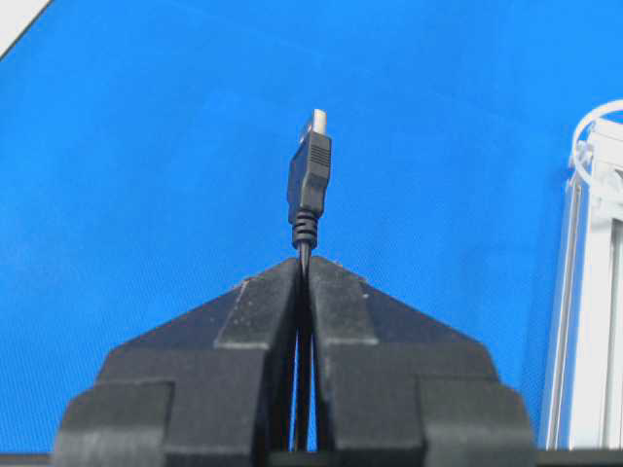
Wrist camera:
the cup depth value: cup not found
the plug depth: 14.9 cm
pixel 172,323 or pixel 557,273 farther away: pixel 557,273
